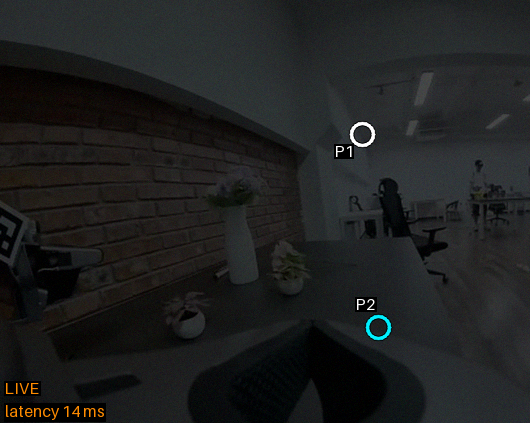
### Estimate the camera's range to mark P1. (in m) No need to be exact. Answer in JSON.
{"answer_m": 4.9}

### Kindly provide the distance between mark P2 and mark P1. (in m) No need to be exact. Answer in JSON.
{"answer_m": 5.9}

